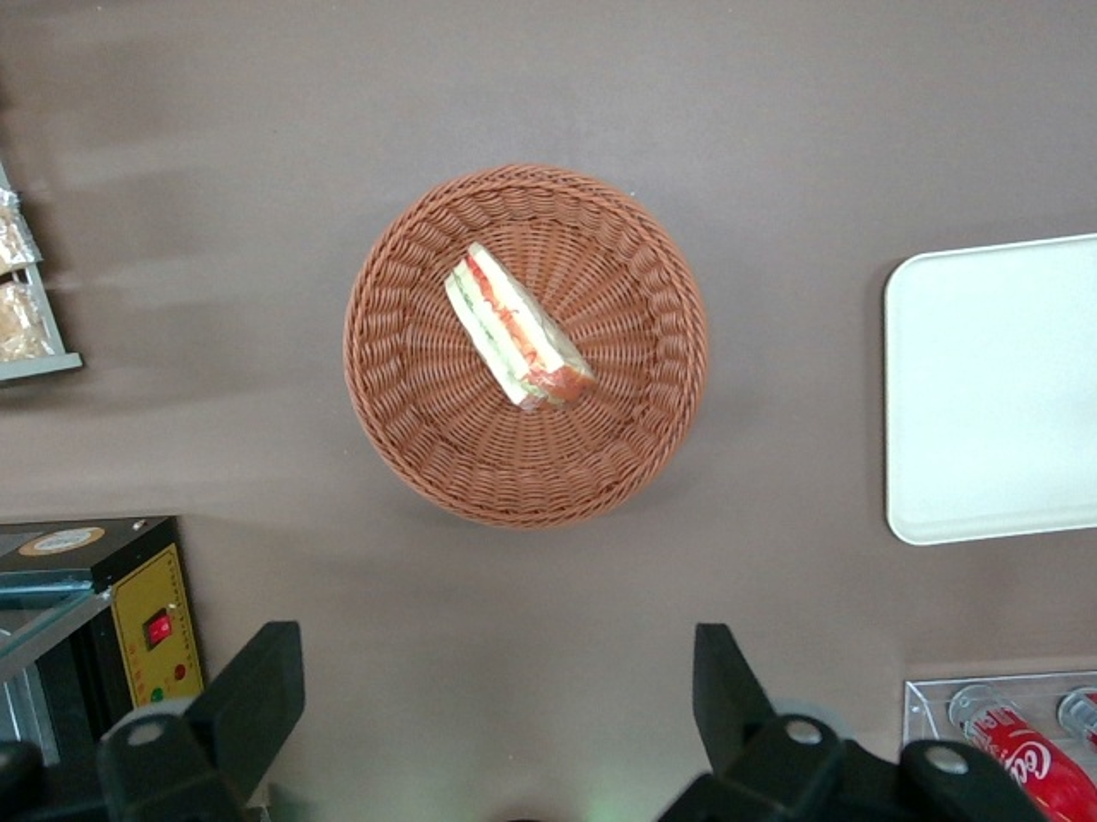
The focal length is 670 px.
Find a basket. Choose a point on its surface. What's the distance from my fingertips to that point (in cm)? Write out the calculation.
Where the fingertips would meet: at (503, 632), depth ≈ 16.3 cm
Basket: at (588, 252), depth ≈ 55.7 cm
Forward = object depth - fingertip depth = 55.7 - 16.3 = 39.4 cm
Right of the fingertips ≈ 4.2 cm
Down from the fingertips ≈ -19.3 cm
Distance = √(forward² + right² + down²) = √(39.4² + 4.2² + (-19.3)²) = 44.1 cm
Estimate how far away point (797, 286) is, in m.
0.57
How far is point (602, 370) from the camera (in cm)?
57.8
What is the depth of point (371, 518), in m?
0.63
